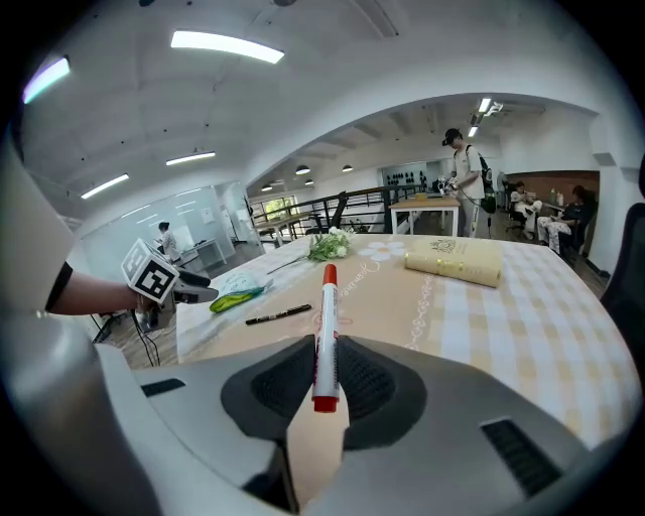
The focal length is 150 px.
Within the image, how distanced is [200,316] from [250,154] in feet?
16.995

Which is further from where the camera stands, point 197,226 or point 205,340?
point 197,226

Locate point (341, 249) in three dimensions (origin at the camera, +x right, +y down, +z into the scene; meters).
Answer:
(0.051, -0.041, 0.507)

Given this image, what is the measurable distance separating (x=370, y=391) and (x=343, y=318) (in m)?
0.196

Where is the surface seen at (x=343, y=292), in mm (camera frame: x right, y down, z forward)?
(38, 69, 330)

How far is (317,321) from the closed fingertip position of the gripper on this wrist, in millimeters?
166

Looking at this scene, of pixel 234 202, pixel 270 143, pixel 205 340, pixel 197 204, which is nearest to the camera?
pixel 205 340

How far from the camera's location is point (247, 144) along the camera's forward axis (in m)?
3.620

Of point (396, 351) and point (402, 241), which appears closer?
point (396, 351)

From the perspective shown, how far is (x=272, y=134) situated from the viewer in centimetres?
298.9

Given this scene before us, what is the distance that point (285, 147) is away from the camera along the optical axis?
300.3 centimetres

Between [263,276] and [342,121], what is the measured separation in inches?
117.21

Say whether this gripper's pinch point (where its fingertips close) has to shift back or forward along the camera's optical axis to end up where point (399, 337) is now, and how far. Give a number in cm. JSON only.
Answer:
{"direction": "forward", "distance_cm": 8.9}

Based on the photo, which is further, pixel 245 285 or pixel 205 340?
pixel 245 285

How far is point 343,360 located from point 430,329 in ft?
0.583

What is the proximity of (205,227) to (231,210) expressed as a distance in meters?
1.193

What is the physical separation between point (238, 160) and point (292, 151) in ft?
8.690

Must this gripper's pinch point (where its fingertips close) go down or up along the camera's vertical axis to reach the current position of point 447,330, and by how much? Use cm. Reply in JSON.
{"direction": "down", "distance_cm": 4.8}

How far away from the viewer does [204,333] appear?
27.2 cm

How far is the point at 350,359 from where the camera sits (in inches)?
3.38

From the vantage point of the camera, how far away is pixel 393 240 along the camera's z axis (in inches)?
22.40

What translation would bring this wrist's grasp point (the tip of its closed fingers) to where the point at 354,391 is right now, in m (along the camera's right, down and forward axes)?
(0.024, 0.027, -0.030)

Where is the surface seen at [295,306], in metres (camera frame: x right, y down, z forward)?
(-0.065, 0.098, 0.317)

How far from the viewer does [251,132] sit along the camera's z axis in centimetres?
330.5

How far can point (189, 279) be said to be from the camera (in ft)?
0.981

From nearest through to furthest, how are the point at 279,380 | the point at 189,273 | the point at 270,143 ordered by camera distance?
the point at 279,380 → the point at 189,273 → the point at 270,143

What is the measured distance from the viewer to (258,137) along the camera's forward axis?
3272 millimetres
